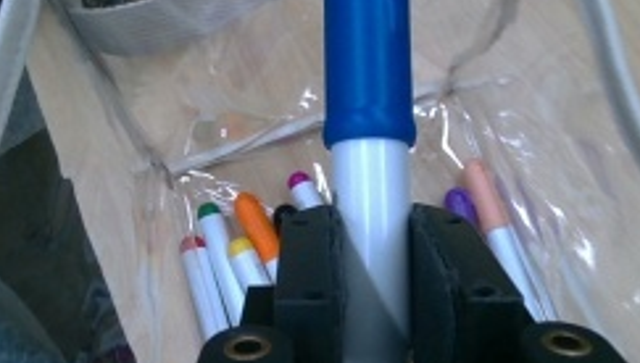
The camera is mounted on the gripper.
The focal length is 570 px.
Depth to pixel (122, 295), please. In mm, please.
335mm
which is nearer, pixel (354, 243) or pixel (9, 340)
pixel (354, 243)
Any idea how far pixel (122, 295) is from pixel (114, 132) in mm?
108mm
distance from camera to pixel (256, 159) in mm?
365mm
Can you see whether pixel (114, 132) or pixel (359, 114) is farther from the camera?
pixel (114, 132)
Find the distance between pixel (230, 167) and the camera. In mm, please.
363mm
How far is pixel (230, 167) located from pixel (9, 340) in mm?
185mm
